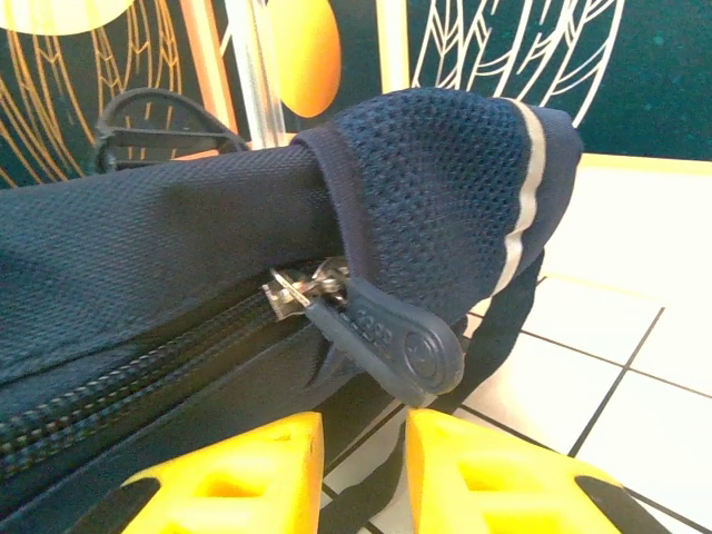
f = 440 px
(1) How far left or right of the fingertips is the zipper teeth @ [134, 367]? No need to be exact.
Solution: Laterally, the zipper teeth @ [134, 367] lies away from the gripper tips by 4 centimetres to the left.
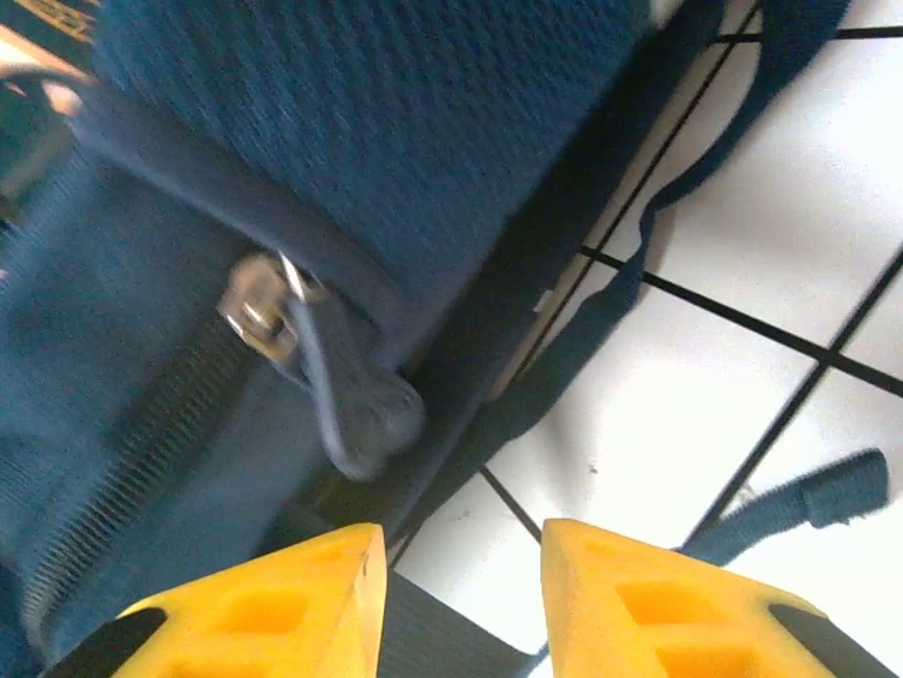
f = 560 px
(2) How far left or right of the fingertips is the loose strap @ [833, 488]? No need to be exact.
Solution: Laterally, the loose strap @ [833, 488] lies away from the gripper tips by 10 centimetres to the right.
